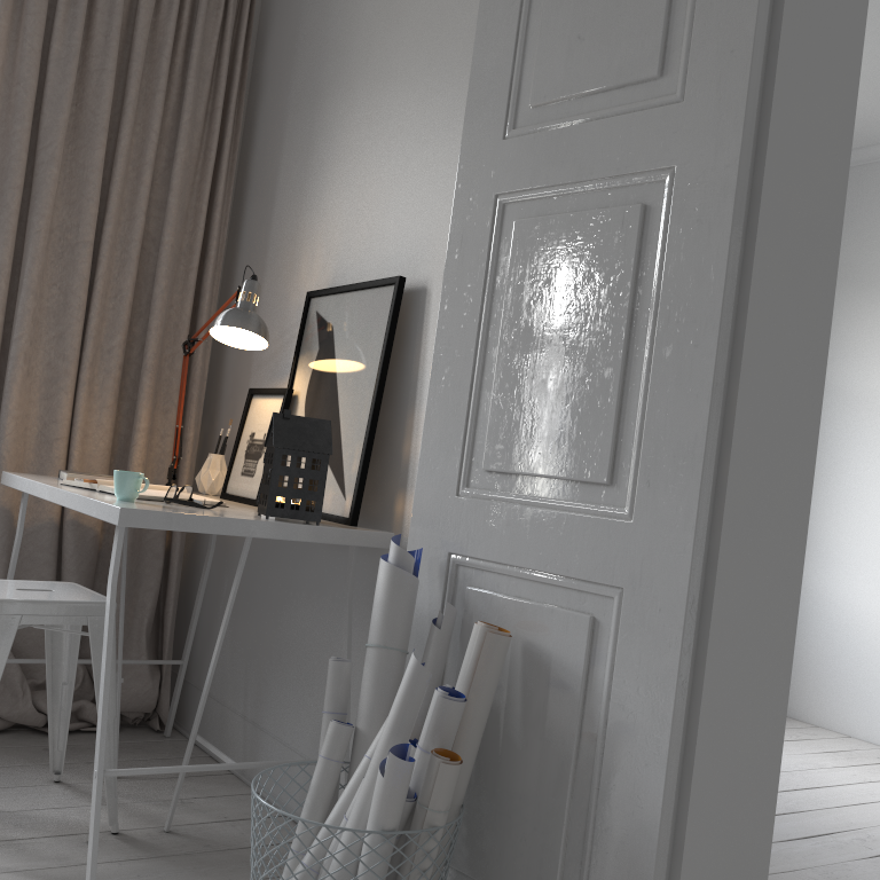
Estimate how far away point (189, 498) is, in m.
2.33
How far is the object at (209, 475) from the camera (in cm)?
313.2
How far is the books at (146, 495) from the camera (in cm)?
253.7
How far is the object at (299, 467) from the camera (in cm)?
231.3
